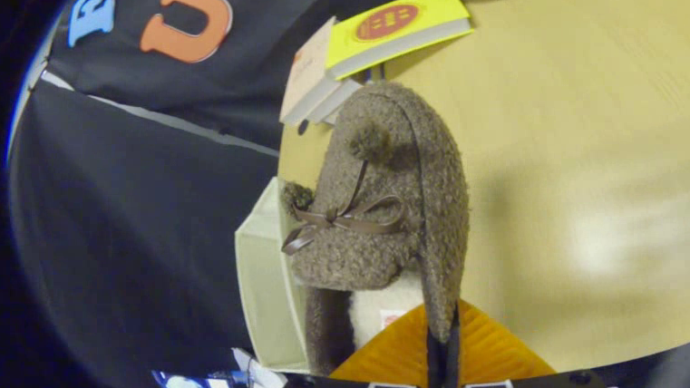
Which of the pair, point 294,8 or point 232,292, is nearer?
point 294,8

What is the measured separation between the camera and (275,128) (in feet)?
3.775

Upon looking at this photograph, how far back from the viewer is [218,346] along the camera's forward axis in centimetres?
98.2

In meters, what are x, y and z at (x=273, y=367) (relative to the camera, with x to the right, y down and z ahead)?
(-0.136, 0.293, 0.374)

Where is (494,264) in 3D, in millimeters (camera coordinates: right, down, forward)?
(168, 96, 303)

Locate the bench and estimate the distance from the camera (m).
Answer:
(622, 154), 0.194 m

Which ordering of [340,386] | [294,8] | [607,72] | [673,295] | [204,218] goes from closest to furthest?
[340,386]
[673,295]
[607,72]
[294,8]
[204,218]

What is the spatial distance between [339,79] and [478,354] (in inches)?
21.01

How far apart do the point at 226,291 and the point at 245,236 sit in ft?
2.365

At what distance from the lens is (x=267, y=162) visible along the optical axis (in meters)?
1.223

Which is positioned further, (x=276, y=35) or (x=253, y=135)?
(x=253, y=135)

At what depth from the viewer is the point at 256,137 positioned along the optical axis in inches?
47.39

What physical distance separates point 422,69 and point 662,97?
384 millimetres

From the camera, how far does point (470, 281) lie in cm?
32.6

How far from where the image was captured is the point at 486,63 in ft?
1.165

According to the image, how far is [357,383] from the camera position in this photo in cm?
7.3

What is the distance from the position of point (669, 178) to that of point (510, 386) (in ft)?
0.911

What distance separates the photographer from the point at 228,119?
1084mm
